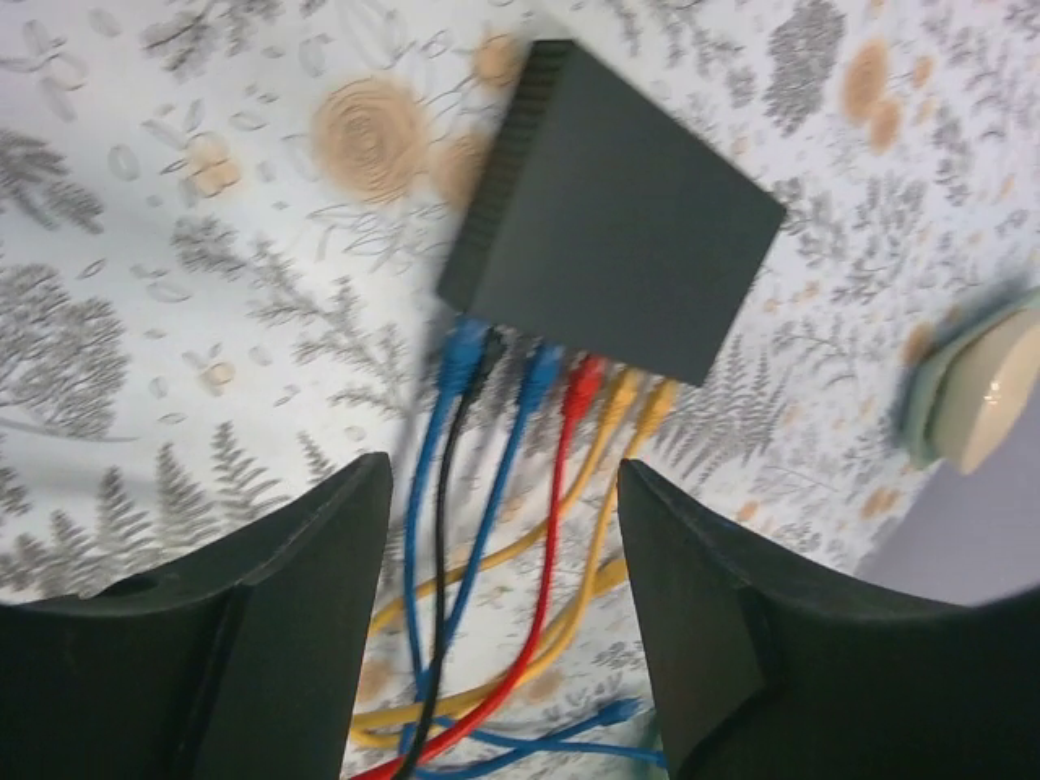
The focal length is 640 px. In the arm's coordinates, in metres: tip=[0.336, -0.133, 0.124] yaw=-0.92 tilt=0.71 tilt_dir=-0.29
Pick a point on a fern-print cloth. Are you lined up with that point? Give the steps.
Fern-print cloth: at (236, 177)
Going straight down, the gripper lands at: (330, 329)
Offset right in the image ≈ -0.022 m
Offset up in the image ≈ 0.055 m
Image right, in the arm's axes = (cos(yaw), sin(yaw)) = (cos(-0.92), sin(-0.92)) = (0.606, -0.796)
Image up, in the arm's axes = (-sin(yaw), cos(yaw)) = (0.796, 0.606)
Move = offset right · image right + offset up · image up = -0.022 · (0.606, -0.796) + 0.055 · (0.796, 0.606) = (0.030, 0.051) m
New position = tip + move = (0.336, -0.133) + (0.030, 0.051) = (0.366, -0.082) m
Distance to move = √(0.030² + 0.051²) = 0.059 m
Lined up (within 0.02 m)? 0.059 ≥ 0.02, so no
